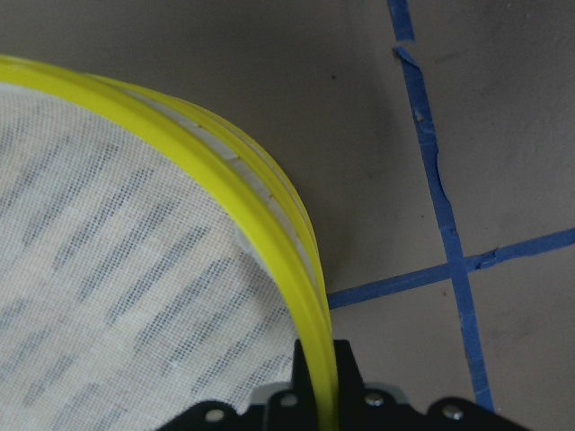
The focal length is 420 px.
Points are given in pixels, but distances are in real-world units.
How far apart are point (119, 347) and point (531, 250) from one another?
23.0 centimetres

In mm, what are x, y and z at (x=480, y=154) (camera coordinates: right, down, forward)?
(109, -35, 239)

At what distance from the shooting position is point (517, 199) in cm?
24.4

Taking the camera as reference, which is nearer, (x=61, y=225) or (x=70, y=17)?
(x=61, y=225)

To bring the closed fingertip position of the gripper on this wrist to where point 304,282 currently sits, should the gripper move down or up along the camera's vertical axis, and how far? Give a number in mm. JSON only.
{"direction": "up", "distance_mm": 38}

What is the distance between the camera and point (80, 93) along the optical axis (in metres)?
0.112

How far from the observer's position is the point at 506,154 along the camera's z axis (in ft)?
0.785

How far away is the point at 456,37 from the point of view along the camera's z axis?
22.8 cm

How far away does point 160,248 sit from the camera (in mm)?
152

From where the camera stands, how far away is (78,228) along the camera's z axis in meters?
0.151

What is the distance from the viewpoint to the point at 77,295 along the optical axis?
156 millimetres

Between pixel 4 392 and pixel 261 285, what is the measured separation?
0.368 ft

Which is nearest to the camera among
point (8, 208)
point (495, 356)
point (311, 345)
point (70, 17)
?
point (311, 345)

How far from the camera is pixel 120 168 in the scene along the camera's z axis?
0.145 meters

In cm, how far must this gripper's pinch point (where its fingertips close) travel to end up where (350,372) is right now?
3.1

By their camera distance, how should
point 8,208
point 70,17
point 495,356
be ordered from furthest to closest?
point 495,356, point 70,17, point 8,208

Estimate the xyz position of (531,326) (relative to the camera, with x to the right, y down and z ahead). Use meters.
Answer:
(0.150, 0.069, 0.258)

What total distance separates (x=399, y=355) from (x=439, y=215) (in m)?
0.091

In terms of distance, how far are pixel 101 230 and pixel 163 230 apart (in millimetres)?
22

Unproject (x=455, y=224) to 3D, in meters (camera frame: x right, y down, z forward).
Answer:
(0.098, 0.005, 0.246)

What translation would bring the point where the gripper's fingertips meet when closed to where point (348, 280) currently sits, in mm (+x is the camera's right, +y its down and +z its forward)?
(24, -18, 92)

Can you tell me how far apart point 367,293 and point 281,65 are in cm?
14.2

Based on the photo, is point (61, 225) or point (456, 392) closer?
point (61, 225)

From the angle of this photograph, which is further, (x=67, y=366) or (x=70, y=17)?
(x=70, y=17)

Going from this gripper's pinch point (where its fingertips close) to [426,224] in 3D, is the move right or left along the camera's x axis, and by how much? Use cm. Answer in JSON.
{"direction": "right", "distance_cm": 6.9}

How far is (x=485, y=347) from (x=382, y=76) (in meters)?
0.177

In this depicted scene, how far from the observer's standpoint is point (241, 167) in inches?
5.00
